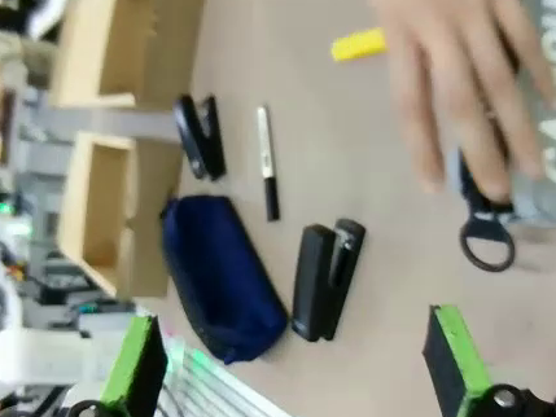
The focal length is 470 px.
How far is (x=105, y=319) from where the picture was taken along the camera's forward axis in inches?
99.41

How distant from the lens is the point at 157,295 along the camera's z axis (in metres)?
0.72

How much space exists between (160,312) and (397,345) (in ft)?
1.49

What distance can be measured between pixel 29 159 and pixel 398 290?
3676mm

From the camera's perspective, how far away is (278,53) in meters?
0.55

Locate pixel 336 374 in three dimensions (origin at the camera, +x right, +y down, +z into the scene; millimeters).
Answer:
(59, 166, 452)

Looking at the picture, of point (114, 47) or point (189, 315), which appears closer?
point (189, 315)

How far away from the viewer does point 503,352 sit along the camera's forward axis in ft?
1.07

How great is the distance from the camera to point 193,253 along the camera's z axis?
1.759 feet

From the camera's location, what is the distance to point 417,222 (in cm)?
39.4

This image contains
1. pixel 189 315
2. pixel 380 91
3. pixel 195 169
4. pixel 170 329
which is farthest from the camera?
pixel 170 329

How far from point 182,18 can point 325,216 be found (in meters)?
0.40

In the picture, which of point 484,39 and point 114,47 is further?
point 114,47

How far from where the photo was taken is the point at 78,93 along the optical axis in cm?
84.1

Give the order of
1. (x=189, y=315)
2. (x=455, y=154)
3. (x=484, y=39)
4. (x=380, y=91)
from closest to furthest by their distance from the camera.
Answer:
(x=484, y=39), (x=455, y=154), (x=380, y=91), (x=189, y=315)

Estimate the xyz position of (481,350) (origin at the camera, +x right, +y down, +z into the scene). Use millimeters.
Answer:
(161, 112, 340)

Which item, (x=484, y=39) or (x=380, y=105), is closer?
(x=484, y=39)

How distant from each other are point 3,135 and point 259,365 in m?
2.18

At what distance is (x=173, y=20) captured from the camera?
0.66 m

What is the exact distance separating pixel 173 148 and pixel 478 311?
0.50 meters

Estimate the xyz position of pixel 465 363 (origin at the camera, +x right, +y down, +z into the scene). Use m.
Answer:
(0.047, 0.038, 0.107)

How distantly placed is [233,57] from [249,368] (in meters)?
0.40

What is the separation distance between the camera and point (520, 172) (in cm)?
25.7
